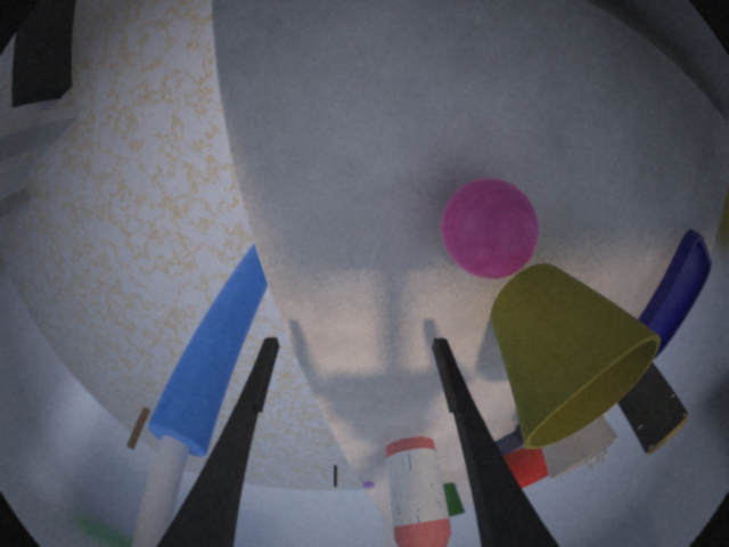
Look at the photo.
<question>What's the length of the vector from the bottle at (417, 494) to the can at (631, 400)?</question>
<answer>They're about 8.6 inches apart.</answer>
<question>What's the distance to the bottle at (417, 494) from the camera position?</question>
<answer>Somewhere near 7.5 inches.</answer>
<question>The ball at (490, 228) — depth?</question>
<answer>The depth is 3.3 inches.</answer>
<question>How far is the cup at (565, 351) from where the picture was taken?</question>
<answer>The depth is 3.3 inches.</answer>
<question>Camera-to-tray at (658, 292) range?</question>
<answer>About 6.3 inches.</answer>
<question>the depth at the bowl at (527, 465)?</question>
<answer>It's roughly 11.3 inches from the lens.</answer>
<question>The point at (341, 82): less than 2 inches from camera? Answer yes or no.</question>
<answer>No.</answer>
